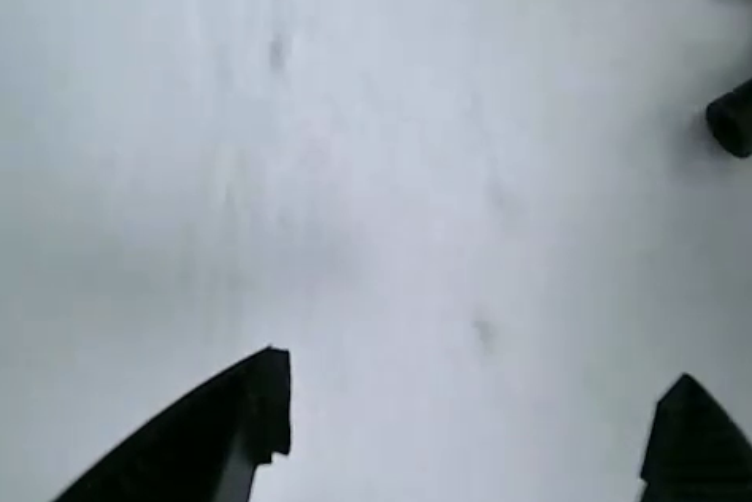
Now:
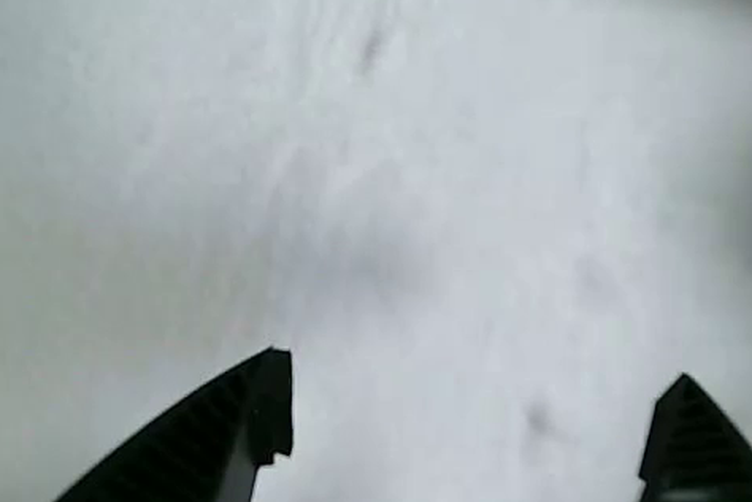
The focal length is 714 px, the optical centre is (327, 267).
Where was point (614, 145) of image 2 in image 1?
[501, 86]
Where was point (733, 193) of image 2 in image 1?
[610, 102]
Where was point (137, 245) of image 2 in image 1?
[125, 266]
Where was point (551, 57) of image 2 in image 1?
[432, 23]
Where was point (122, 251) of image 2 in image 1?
[115, 274]
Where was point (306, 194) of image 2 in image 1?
[253, 190]
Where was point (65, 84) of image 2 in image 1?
[35, 146]
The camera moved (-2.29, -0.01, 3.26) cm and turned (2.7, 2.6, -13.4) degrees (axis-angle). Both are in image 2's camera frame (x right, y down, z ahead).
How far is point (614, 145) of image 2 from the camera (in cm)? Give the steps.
Same point in image 1: (501, 86)
Lens distortion: small
Without the rotation = (501, 86) rotated by (-2.7, -2.6, 13.4) degrees = (498, 163)
Disparity in x = 498 - 614 = -116 px
Pixels from centre = 498 - 327 = 171 px
Depth = (focal length × move right - pixels from centre × move ahead) / disparity = (714 × (-2.29) - 171 × 3.26) / (-116) = (-1635.06 - 557.46) / (-116) = -2192.52 / (-116) = 18.9 cm
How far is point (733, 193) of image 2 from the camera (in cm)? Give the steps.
Same point in image 1: (610, 102)
Lens distortion: small
Without the rotation = (610, 102) rotated by (-2.7, -2.6, 13.4) degrees = (597, 204)
Disparity in x = 597 - 733 = -136 px
Pixels from centre = 597 - 327 = 270 px
Depth = (focal length × move right - pixels from centre × move ahead) / disparity = (714 × (-2.29) - 270 × 3.26) / (-136) = (-1635.06 - 880.2) / (-136) = -2515.26 / (-136) = 18.5 cm
